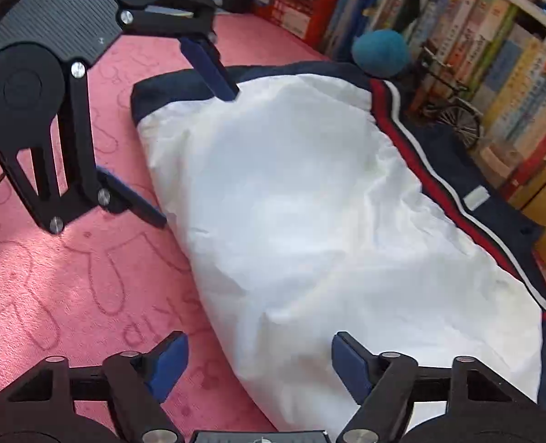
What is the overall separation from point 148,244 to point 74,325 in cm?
7.7

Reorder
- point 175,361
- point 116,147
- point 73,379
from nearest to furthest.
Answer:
point 73,379
point 175,361
point 116,147

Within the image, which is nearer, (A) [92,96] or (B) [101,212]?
(B) [101,212]

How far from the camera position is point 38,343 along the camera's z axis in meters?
0.160

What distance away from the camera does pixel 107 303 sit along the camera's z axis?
19.2 cm

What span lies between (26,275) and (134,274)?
78 mm

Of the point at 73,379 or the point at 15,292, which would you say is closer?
the point at 73,379

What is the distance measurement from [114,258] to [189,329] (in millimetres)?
70

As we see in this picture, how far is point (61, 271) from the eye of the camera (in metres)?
0.194

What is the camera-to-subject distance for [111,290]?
0.649ft

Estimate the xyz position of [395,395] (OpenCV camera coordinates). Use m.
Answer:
(0.029, 0.039, 0.068)

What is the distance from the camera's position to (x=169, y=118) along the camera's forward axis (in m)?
0.260

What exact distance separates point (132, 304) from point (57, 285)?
53mm

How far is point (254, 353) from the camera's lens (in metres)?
0.168

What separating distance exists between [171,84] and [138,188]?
4.17 inches

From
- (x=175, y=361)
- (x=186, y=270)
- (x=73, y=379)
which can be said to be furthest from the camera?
(x=186, y=270)

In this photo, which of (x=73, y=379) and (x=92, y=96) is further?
(x=92, y=96)

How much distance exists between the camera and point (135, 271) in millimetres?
211

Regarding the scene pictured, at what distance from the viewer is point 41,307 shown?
0.174m

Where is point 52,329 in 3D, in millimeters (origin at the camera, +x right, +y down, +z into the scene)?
(-134, 62, 169)

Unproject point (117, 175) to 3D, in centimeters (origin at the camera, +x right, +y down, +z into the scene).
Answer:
(-12.4, -4.0, 25.5)

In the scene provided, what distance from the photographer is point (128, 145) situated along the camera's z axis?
0.913ft

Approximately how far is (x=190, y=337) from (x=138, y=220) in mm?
94
